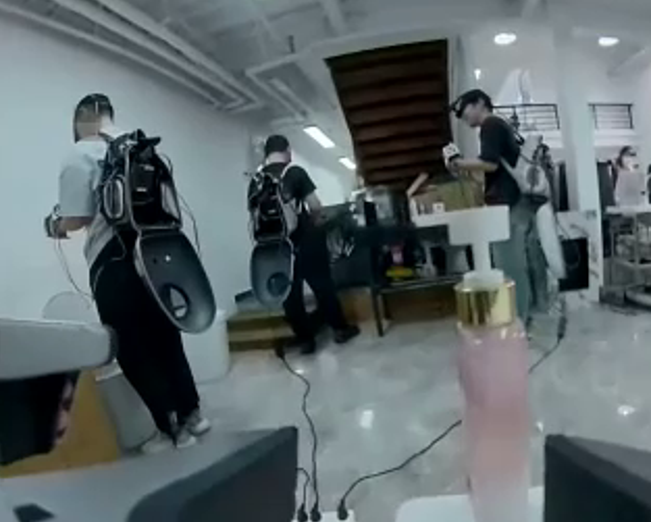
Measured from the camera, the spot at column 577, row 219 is 188.5 centimetres away.
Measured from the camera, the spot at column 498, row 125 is 145.1 centimetres away.
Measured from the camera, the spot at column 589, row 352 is 134.0 centimetres away.
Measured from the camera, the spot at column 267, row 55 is 292.6 centimetres away.
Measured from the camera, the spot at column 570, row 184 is 226.8 centimetres away.
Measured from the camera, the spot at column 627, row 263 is 206.2 centimetres away.
